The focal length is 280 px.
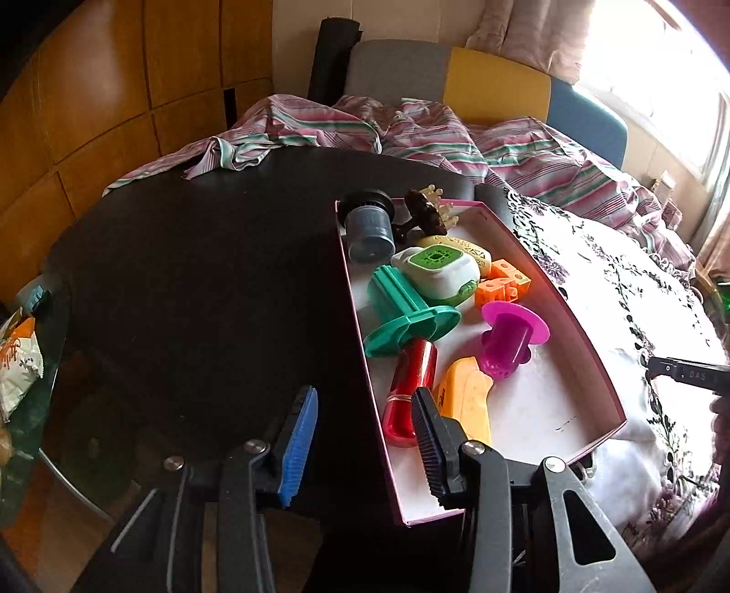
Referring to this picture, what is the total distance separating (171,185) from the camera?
417mm

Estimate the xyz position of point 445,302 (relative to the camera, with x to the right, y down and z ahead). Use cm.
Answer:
(6.0, -1.2, 19.4)

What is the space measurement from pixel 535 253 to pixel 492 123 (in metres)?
0.753

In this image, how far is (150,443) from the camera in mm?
147

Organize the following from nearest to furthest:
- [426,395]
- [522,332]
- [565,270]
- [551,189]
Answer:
[426,395] → [522,332] → [565,270] → [551,189]

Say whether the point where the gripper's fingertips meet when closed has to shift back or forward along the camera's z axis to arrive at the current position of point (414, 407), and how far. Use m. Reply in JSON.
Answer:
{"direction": "back", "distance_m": 0.022}

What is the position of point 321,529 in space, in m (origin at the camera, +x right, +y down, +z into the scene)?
(-0.024, 0.123, 0.129)

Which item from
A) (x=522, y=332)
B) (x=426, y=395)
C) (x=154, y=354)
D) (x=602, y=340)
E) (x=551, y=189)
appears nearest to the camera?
(x=426, y=395)

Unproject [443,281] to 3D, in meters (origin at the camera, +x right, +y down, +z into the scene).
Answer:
(0.057, -0.026, 0.190)

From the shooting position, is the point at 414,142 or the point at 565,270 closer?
the point at 565,270

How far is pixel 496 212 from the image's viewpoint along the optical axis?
36.9 centimetres

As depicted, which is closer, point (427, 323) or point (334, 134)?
point (427, 323)

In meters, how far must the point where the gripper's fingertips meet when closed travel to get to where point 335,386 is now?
0.065

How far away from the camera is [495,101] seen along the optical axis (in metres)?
0.666

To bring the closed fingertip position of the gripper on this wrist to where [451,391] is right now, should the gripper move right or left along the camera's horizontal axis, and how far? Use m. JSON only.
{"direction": "right", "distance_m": 0.053}

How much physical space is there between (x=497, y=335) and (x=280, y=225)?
26.6cm

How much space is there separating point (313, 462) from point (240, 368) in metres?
0.089

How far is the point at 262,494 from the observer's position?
0.205 ft

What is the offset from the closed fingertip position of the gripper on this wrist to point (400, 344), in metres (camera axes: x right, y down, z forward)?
(0.026, -0.017, 0.058)

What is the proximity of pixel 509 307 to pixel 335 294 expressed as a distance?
5.71 inches

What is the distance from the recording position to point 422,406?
0.334 feet

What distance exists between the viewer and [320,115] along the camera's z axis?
566 mm

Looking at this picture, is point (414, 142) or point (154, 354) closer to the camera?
point (154, 354)

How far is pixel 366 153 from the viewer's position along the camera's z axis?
0.501 metres

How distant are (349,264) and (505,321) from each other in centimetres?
14.5

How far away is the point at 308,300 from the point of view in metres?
0.240

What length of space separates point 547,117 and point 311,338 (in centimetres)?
107.9
